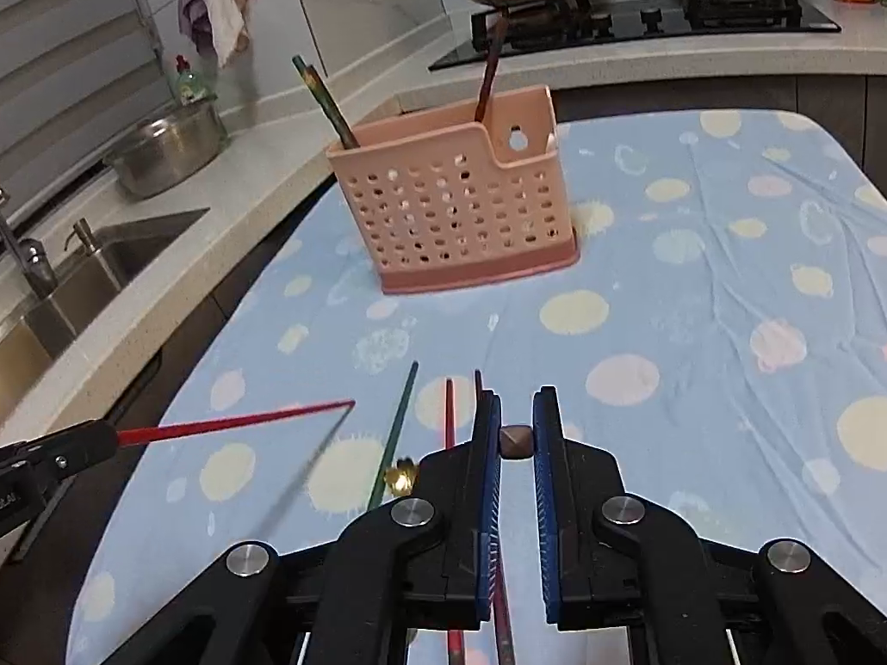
(1) Does `assert z(the green chopstick at 379,484) <= z(the red chopstick at 130,437)` pass, with z the distance along the camera's optical axis? Answer in JSON.
Solution: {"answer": "no"}
(2) Which way would a fan aimed from the green chopstick at 379,484 at the red chopstick at 130,437 push the air, left or right as seen by the camera? Answer in JSON.
Solution: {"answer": "left"}
(3) If the robot pushed the green chopstick at 379,484 sideways toward the red chopstick at 130,437, would it push to the right or left, as seen by the camera? Answer in JSON.
Solution: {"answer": "left"}
